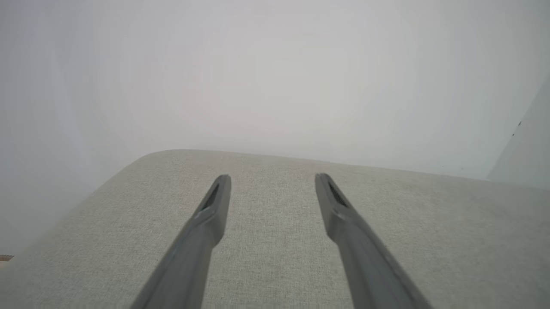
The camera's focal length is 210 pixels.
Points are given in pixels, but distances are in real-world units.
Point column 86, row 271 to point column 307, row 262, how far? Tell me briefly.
About 239 millimeters.
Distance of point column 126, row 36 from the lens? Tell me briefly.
Close to 514 millimeters.
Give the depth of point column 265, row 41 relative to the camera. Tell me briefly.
515 millimeters or so.
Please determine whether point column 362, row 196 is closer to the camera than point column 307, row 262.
no
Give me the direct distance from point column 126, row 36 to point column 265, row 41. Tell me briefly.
Roughly 352 millimeters in a straight line.
